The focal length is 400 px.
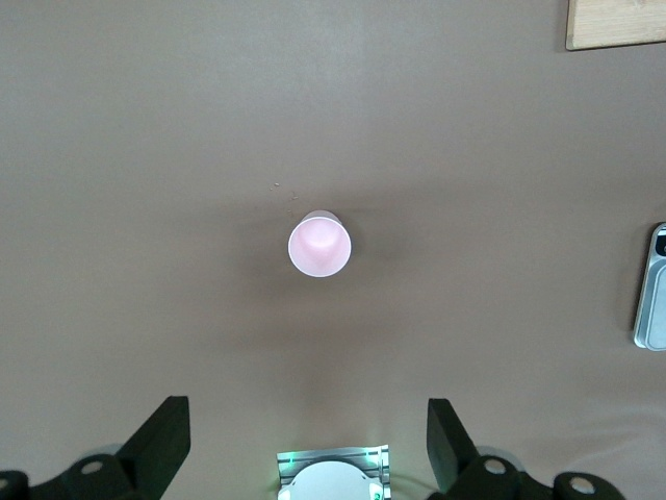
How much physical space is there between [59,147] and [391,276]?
1.566 feet

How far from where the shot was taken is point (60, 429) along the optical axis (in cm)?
67.1

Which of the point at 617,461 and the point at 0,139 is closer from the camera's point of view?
the point at 0,139

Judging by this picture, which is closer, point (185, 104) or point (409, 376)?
point (185, 104)

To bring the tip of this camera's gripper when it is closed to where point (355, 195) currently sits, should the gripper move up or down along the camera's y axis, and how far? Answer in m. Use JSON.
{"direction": "up", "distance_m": 0.143}

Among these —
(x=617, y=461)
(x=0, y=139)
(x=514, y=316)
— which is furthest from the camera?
(x=617, y=461)

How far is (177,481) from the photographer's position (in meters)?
0.719

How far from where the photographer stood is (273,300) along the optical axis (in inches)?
23.66

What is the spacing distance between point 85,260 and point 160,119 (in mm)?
233

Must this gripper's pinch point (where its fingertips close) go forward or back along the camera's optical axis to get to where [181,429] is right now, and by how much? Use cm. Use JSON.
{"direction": "back", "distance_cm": 1.9}

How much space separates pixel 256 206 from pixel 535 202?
387 millimetres

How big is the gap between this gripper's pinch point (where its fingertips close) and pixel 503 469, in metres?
0.082

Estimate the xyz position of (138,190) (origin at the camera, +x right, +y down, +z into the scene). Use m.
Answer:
(-0.265, -0.086, 0.539)

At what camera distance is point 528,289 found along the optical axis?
0.607 metres

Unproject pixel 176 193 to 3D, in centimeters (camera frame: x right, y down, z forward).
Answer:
(-21.6, -8.3, 54.2)

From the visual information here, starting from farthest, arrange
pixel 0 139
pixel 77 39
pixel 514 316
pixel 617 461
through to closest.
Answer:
pixel 617 461 → pixel 514 316 → pixel 0 139 → pixel 77 39

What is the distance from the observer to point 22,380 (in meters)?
0.635

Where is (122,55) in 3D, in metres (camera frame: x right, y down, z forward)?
(-0.258, -0.240, 0.483)

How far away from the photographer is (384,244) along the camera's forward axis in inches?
22.69

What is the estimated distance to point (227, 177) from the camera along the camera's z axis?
1.763 ft

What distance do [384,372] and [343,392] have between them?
0.247 feet

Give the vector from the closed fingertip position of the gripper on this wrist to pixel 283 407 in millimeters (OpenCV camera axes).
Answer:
(-77, 192, 504)

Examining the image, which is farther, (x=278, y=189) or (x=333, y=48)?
(x=278, y=189)

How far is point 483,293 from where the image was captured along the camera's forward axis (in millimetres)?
607

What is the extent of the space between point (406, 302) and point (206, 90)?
1.312ft

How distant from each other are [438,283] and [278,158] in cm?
29.3

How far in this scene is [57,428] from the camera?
67.0 centimetres
